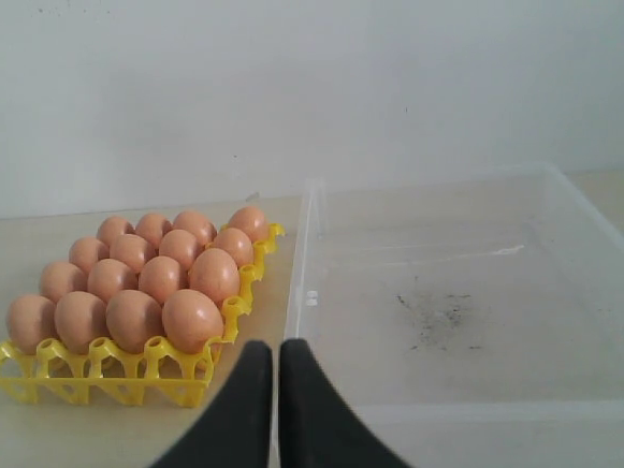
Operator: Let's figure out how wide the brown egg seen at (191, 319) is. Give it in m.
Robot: 0.042 m or so.
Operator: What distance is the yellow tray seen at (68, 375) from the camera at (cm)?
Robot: Somewhere near 43.1 cm.
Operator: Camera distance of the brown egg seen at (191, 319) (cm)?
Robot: Looks like 39.8 cm.
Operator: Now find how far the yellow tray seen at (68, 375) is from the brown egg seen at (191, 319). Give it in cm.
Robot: Best guess: 12.0 cm.
